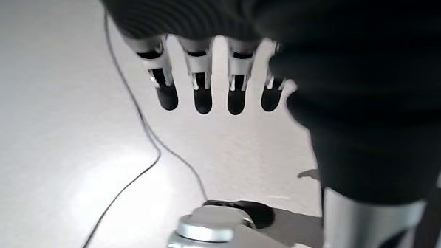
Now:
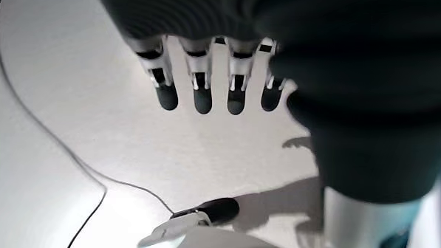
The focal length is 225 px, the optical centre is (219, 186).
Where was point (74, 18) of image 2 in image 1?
out of view
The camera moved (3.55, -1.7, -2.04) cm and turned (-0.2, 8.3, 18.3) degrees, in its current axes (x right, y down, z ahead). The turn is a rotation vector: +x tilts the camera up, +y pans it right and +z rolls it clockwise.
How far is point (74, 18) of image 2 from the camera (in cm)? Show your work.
In image 1: out of view, so can't triangulate
Depth by eye ≈ 70.8 cm
